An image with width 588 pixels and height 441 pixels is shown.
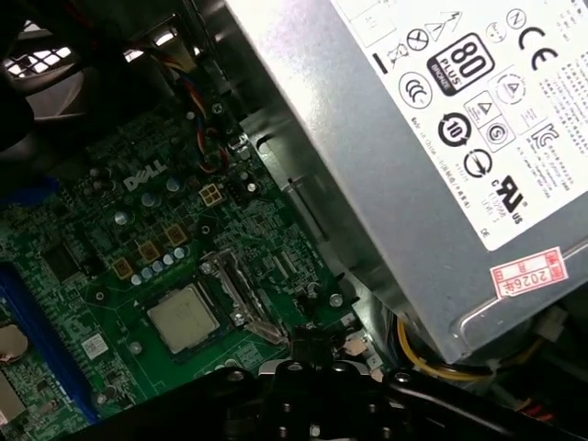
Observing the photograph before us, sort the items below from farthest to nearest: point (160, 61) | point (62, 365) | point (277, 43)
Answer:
point (62, 365), point (160, 61), point (277, 43)

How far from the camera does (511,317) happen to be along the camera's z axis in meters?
0.074

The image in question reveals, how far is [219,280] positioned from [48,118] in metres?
0.116

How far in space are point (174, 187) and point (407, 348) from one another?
6.00 inches

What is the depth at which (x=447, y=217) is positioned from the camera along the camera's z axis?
73 mm

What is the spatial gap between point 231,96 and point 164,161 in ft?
0.183

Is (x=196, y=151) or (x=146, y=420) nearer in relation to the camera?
(x=146, y=420)

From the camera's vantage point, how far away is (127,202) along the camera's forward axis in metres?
0.214

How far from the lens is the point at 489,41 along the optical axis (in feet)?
0.237

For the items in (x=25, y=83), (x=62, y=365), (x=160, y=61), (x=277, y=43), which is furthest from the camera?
(x=62, y=365)

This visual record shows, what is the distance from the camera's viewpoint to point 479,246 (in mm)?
74

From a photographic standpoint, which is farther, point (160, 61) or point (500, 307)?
point (160, 61)

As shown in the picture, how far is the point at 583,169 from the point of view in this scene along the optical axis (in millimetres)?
73

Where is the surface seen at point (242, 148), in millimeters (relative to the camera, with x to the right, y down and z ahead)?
(-29, -46, 212)

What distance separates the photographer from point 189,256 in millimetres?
215

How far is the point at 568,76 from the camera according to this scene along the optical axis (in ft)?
0.238

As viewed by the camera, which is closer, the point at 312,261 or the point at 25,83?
the point at 25,83

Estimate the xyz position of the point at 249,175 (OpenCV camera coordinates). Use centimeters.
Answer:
(-2.5, -3.1, 21.3)

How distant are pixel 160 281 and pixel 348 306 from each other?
4.44 inches

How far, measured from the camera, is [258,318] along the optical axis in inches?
8.50

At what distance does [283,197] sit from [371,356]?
4.25 inches

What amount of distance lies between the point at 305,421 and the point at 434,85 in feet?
0.265

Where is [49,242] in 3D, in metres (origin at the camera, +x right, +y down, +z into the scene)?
(-0.144, 0.009, 0.214)
